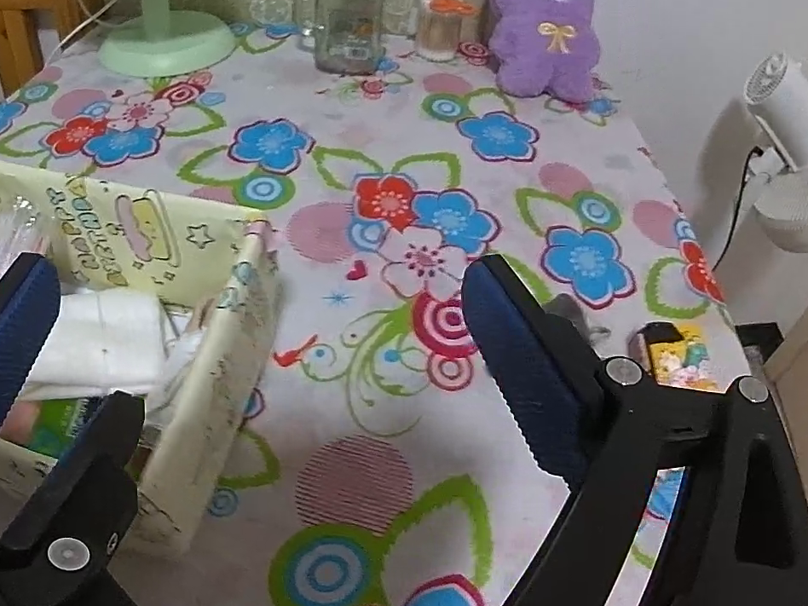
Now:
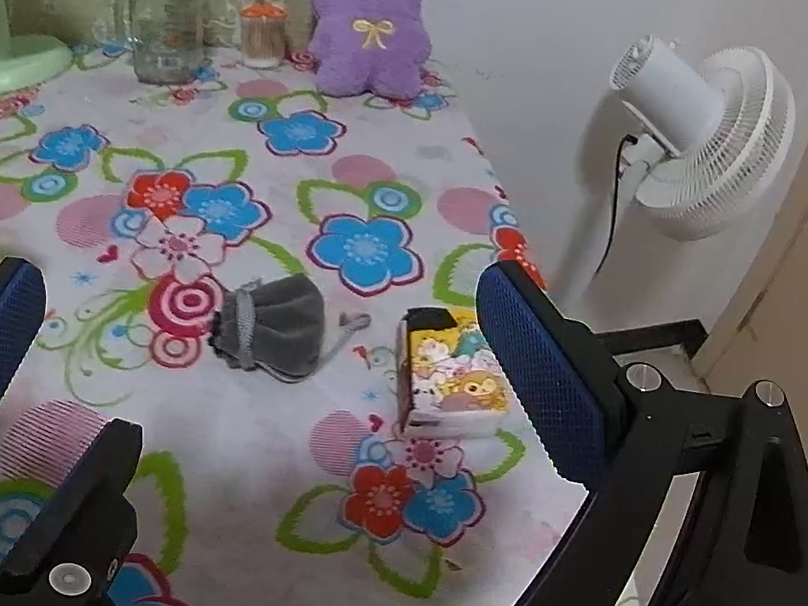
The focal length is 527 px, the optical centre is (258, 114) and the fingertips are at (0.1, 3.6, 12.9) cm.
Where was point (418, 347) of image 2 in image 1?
[659, 359]
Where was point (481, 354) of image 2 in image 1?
[703, 365]
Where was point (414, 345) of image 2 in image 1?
[655, 357]
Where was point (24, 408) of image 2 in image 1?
[311, 448]
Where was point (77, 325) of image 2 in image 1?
[346, 351]
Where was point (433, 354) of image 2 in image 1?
[669, 365]
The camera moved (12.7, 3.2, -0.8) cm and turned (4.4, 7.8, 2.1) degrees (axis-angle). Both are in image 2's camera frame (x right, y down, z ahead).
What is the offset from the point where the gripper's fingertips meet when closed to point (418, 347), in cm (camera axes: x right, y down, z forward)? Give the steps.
In image 1: (659, 359)
Lens distortion: too large to triangulate
Estimated depth ≈ 24.5 cm
Right of the camera ≈ 8.3 cm
Down from the camera ≈ 12.1 cm
From the fingertips = (right, down, depth) - fingertips = (8.3, 12.1, 24.5) - (0.1, 3.6, 12.9) = (8.2, 8.5, 11.6) cm
Between the fingers? no
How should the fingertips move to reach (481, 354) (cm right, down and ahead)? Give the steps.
In image 1: (703, 365)
Lens distortion: too large to triangulate
Estimated depth ≈ 23.1 cm
Right of the camera ≈ 11.3 cm
Down from the camera ≈ 12.3 cm
From the fingertips = (right, down, depth) - fingertips = (11.3, 12.3, 23.1) - (0.1, 3.6, 12.9) = (11.2, 8.7, 10.2) cm
Between the fingers? no
